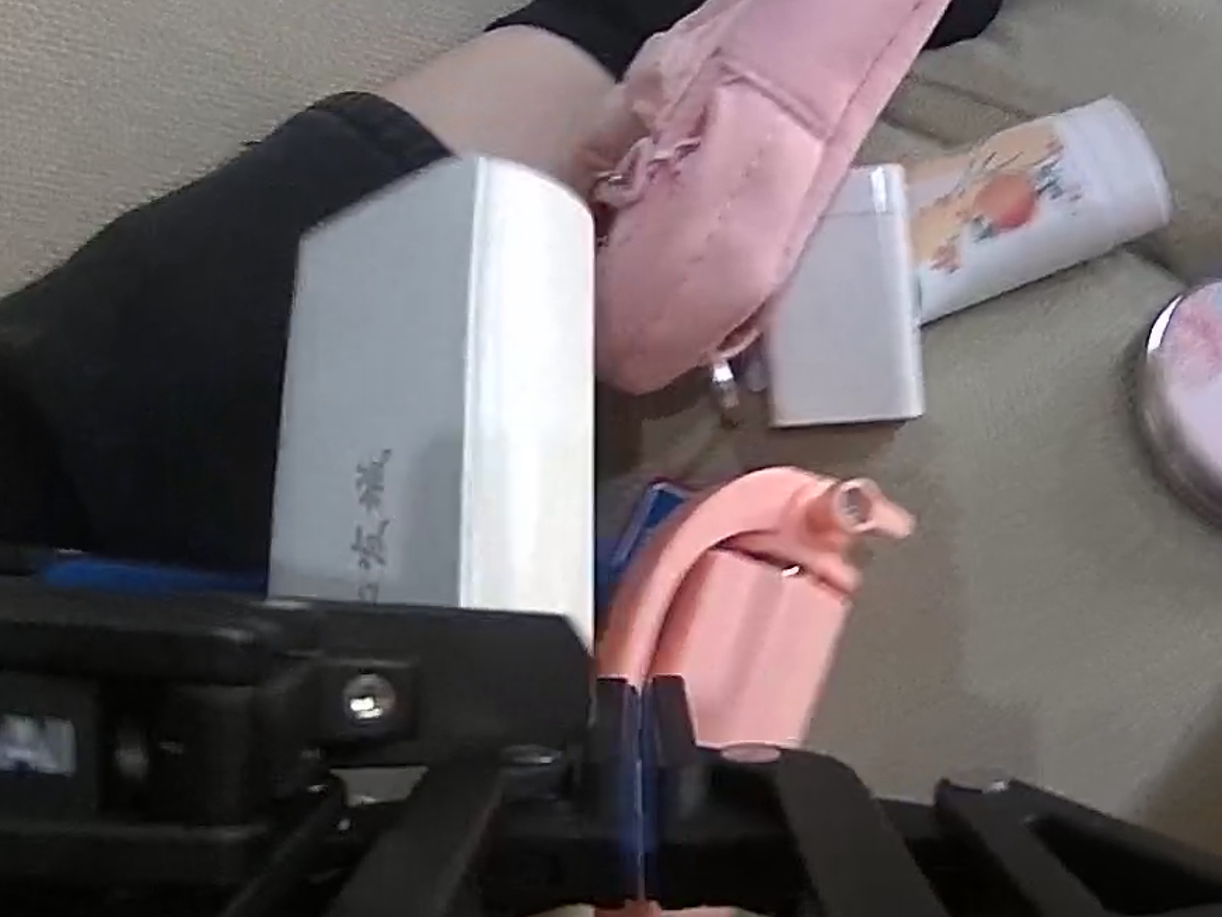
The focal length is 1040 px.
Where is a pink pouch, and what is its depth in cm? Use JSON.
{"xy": [758, 98], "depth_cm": 17.8}
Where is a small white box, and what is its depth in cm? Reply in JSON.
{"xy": [844, 358], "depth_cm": 21.1}
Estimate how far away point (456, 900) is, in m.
0.071
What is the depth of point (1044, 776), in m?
0.190
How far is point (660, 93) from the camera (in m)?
0.187
